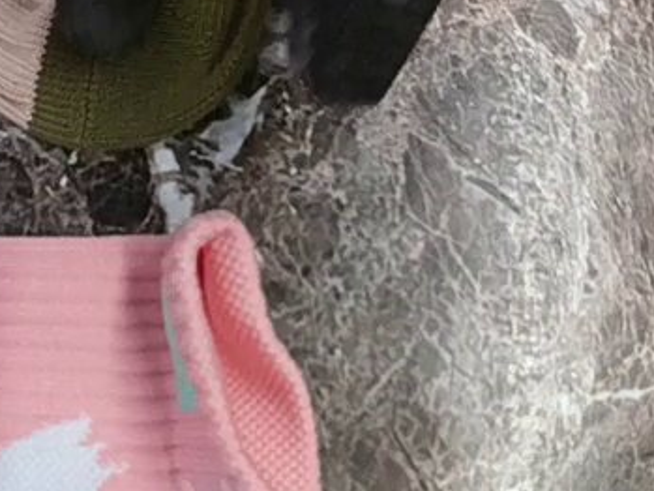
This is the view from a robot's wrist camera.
Q: I want to know how far the surface at x=218, y=358 is from the camera. Report lengths in millimeters. Number only.
A: 110
Q: The surface at x=621, y=122 — depth in millimeters? Number only.
A: 144
Q: farther from camera: the surface at x=651, y=128 than the surface at x=203, y=235?
A: Yes
Q: How much distance lies between the surface at x=621, y=122 and the surface at x=218, y=358, point to point in millimeters? Number only.
A: 109
Q: Less than 210 mm between the lens and the surface at x=14, y=400?
A: Yes
Q: From the viewpoint of this shot, is the surface at x=143, y=298 under 90 mm away?
A: No
Q: So how far is the surface at x=651, y=128 from the surface at x=14, y=400 in millimeters? Number only.
A: 156
